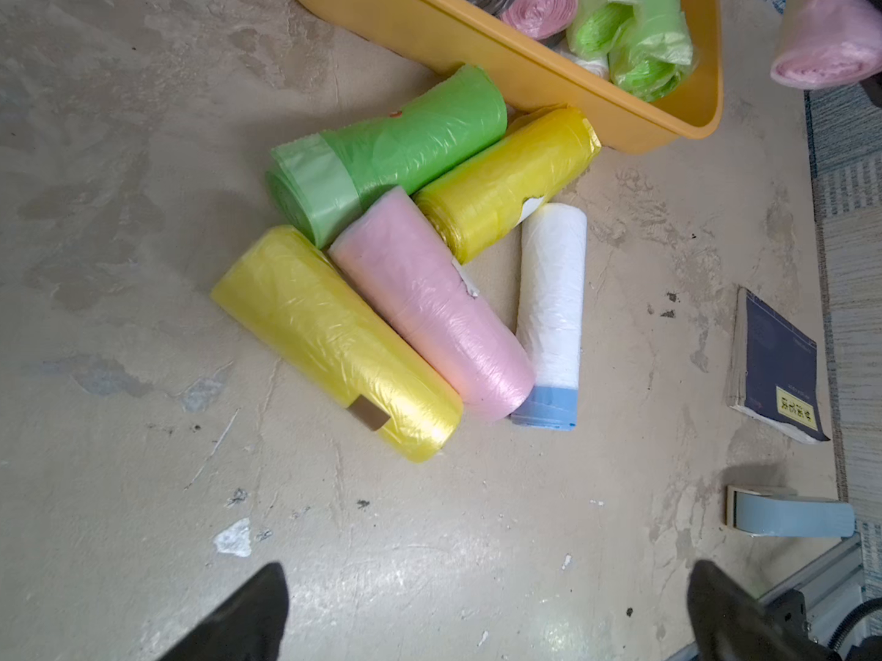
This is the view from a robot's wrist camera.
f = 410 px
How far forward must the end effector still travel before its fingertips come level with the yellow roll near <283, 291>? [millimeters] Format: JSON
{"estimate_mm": 113}
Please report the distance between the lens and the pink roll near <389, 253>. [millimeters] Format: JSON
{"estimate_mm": 207}
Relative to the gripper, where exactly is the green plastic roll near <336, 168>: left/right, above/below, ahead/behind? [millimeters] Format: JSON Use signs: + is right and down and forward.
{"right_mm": -76, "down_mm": -69, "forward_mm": 155}
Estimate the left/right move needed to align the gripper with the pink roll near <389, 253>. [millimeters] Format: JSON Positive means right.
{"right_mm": -51}
